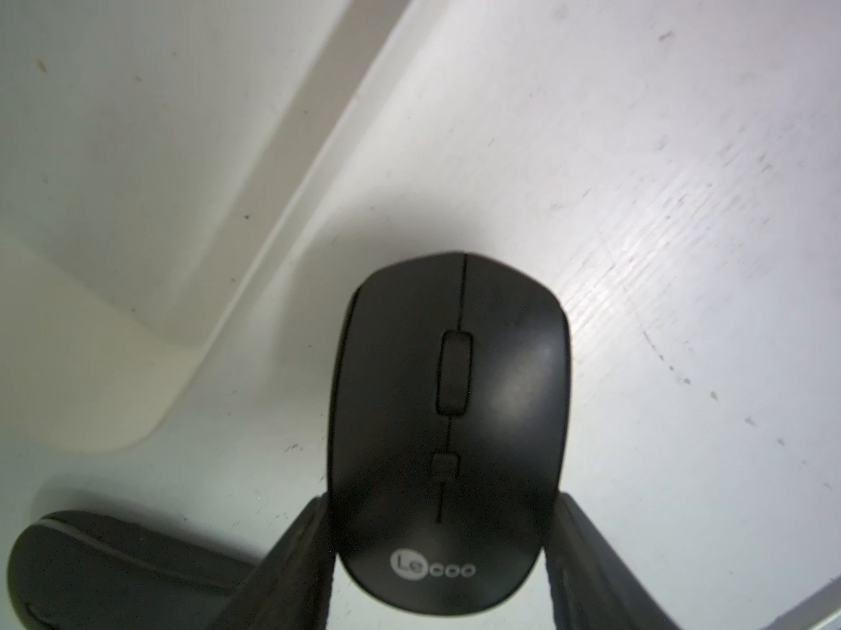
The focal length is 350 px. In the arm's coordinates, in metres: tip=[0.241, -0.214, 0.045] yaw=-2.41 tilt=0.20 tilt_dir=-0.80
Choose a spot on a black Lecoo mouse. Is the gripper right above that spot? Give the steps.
Black Lecoo mouse: pixel (451, 426)
Spot straight below the gripper: (446, 510)
Offset right in the picture ~ 0.001 m
Offset up in the picture ~ 0.025 m
Picture right, in the arm's axes = (cos(yaw), sin(yaw)) = (cos(-2.41), sin(-2.41)) = (-0.744, -0.668)
Picture up, in the arm's axes = (-sin(yaw), cos(yaw)) = (0.668, -0.744)
Move = offset right * picture right + offset up * picture up = 0.001 * (-0.744, -0.668) + 0.025 * (0.668, -0.744) = (0.016, -0.019) m
Goal = tip + move = (0.241, -0.214) + (0.016, -0.019) = (0.257, -0.233) m
Length of the move = sqrt(0.016**2 + (-0.019)**2) = 0.025 m
Lined up (within 0.02 m)? 0.025 >= 0.02, so no
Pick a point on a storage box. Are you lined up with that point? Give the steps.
Storage box: pixel (71, 382)
Spot straight below the gripper: (446, 510)
Offset right in the picture ~ -0.135 m
Offset up in the picture ~ 0.018 m
Picture right, in the arm's axes = (cos(yaw), sin(yaw)) = (cos(-2.41), sin(-2.41)) = (-0.744, -0.668)
Picture up, in the arm's axes = (-sin(yaw), cos(yaw)) = (0.668, -0.744)
Move = offset right * picture right + offset up * picture up = -0.135 * (-0.744, -0.668) + 0.018 * (0.668, -0.744) = (0.112, 0.077) m
Goal = tip + move = (0.241, -0.214) + (0.112, 0.077) = (0.353, -0.137) m
Length of the move = sqrt(0.112**2 + 0.077**2) = 0.136 m
Lined up (within 0.02 m)? 0.136 >= 0.02, so no
